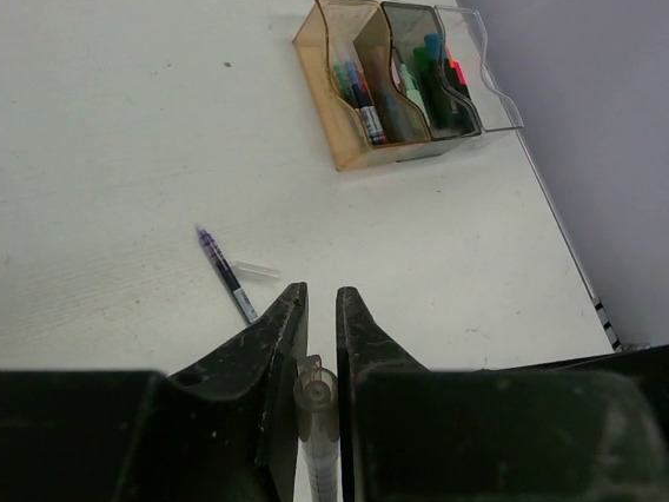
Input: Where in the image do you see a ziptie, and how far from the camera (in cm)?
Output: No ziptie in this image
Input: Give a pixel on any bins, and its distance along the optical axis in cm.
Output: <331, 123>, 47 centimetres
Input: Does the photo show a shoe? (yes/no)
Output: No
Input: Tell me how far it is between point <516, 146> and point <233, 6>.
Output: 41 centimetres
